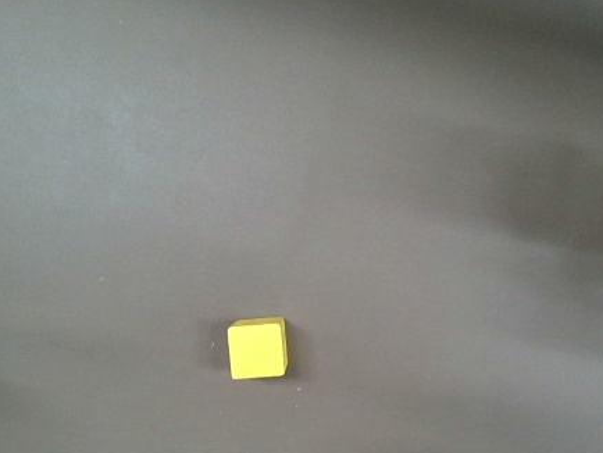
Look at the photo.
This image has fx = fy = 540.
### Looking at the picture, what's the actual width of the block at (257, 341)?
~5.1 cm

